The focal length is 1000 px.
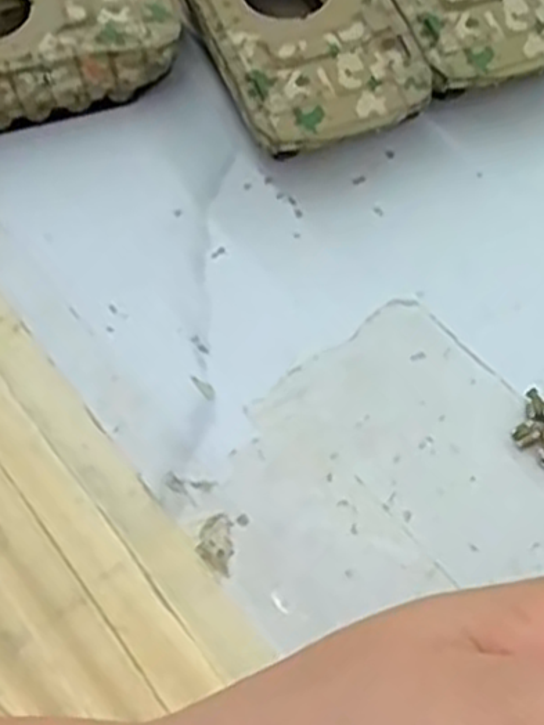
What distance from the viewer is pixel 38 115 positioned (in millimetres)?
304

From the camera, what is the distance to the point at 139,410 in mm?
252

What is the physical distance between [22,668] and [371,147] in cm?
17.0

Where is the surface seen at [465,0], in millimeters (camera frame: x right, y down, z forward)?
(54, -99, 289)

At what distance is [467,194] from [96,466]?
0.416 ft

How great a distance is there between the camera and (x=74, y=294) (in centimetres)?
27.3

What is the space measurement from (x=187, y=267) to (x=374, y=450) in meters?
0.074

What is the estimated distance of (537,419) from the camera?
238 mm

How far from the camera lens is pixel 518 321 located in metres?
0.257

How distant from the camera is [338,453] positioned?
24.0 centimetres

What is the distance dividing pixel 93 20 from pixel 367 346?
0.121 m

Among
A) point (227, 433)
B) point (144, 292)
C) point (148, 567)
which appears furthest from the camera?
point (144, 292)

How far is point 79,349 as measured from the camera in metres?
0.264

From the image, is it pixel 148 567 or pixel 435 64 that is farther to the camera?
pixel 435 64

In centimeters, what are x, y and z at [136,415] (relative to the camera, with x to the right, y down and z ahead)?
(-3.3, 1.4, 25.1)

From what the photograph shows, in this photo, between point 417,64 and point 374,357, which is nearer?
point 374,357

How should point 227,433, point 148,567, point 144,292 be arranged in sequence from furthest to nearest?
point 144,292 > point 227,433 > point 148,567

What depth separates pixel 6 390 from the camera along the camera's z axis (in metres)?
0.253

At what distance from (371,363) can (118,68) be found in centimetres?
11.2

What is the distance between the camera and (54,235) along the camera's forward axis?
28.5 centimetres

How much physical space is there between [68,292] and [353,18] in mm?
108

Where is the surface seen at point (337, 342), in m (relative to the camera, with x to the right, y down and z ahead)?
(0.017, -0.005, 0.258)
